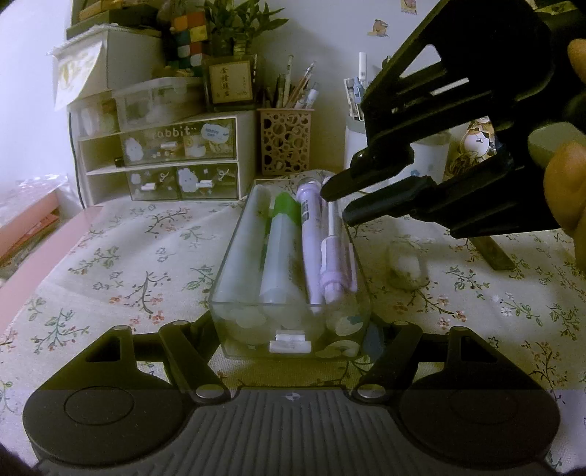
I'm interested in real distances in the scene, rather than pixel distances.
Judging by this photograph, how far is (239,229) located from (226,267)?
3.8 centimetres

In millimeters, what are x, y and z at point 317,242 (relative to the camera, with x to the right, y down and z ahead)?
(13, -3, 154)

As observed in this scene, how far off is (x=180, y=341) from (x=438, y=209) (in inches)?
5.13

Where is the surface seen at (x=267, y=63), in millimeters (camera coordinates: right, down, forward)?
(-39, -277, 344)

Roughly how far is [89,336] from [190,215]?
0.16 m

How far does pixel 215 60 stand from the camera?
29.0 cm

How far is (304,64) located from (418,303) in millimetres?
364

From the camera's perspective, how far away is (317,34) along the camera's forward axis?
1.050 feet

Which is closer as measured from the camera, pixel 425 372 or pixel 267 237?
pixel 425 372

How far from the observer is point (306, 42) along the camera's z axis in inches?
12.91

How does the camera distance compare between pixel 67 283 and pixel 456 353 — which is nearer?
pixel 456 353

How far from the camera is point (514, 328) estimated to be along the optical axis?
143 mm

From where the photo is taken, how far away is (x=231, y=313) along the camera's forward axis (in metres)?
0.11

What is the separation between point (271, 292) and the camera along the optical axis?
12.2 centimetres

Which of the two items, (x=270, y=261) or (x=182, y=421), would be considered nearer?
(x=182, y=421)

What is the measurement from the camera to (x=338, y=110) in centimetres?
38.3

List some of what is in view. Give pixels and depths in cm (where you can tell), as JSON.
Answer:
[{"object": "dark flat bar", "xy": [494, 250], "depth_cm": 22.8}, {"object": "thick purple pen", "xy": [310, 227], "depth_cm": 16.7}, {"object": "white eraser", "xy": [404, 265], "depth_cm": 19.4}, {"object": "slim lilac pen", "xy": [332, 256], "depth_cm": 13.7}, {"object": "pink box", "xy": [29, 227]}, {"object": "white tube", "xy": [245, 237], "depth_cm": 15.6}]

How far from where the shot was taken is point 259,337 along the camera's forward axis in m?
0.12
